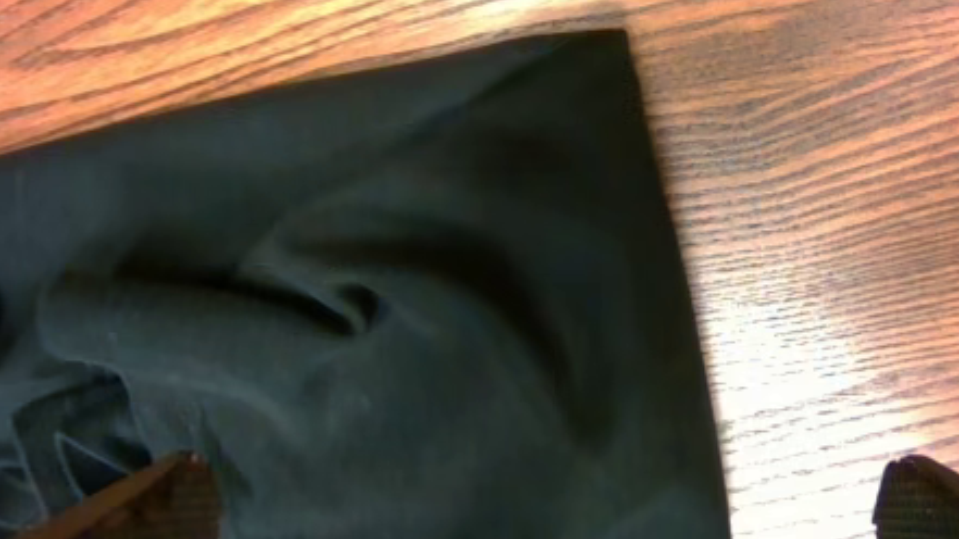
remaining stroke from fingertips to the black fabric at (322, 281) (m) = 0.109
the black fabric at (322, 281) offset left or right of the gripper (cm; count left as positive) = 6.6
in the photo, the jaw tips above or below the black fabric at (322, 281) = below
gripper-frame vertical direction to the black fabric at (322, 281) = down
